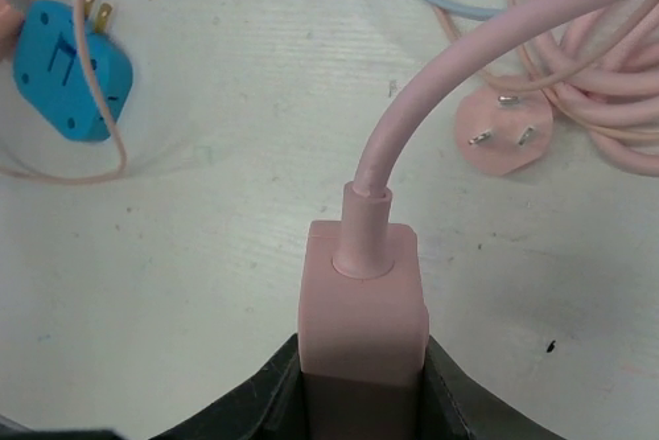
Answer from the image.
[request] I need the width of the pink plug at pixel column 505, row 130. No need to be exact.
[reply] 0.04 m
